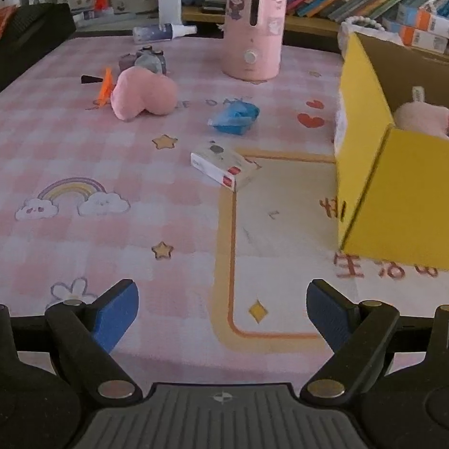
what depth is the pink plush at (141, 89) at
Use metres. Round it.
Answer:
approximately 0.38 m
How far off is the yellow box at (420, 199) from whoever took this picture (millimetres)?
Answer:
approximately 216 mm
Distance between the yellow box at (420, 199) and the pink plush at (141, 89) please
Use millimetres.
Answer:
approximately 306 mm
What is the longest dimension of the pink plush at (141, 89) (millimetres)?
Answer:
approximately 78 mm
